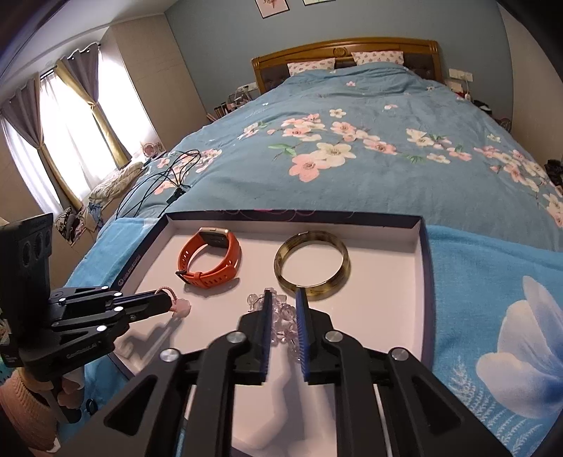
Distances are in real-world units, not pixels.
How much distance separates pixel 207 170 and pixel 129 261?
39.7 centimetres

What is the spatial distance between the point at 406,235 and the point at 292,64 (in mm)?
2084

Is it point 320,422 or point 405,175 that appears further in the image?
point 405,175

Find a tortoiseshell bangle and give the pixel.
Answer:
(311, 269)

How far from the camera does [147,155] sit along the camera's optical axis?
200.6 cm

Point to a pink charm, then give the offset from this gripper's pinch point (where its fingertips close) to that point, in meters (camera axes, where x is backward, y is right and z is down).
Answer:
[181, 308], offset (-0.051, -0.095, 0.024)

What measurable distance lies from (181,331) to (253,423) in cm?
10.3

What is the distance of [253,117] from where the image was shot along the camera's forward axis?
33.21 inches

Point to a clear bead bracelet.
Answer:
(282, 316)

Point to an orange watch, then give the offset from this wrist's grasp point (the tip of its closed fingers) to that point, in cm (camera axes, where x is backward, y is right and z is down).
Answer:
(211, 260), offset (-8.8, -7.5, -1.8)

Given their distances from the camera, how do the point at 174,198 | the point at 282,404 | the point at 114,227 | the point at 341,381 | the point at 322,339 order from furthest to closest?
the point at 174,198 > the point at 114,227 > the point at 282,404 > the point at 322,339 > the point at 341,381

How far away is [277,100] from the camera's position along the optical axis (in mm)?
1179

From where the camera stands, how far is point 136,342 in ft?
0.551

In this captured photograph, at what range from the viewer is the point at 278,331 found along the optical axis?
14.6cm

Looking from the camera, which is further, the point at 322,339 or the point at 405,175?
the point at 405,175

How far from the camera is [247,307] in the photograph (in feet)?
0.554

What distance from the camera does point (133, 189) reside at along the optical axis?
0.834m

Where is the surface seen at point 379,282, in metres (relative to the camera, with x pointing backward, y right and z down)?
(-0.151, 0.074, 0.030)

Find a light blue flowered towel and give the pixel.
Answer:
[493,299]

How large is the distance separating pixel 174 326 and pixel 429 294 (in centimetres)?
20.7

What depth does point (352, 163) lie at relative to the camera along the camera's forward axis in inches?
15.20

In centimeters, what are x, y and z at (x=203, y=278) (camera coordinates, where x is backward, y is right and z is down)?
(-18.1, -7.0, 3.1)
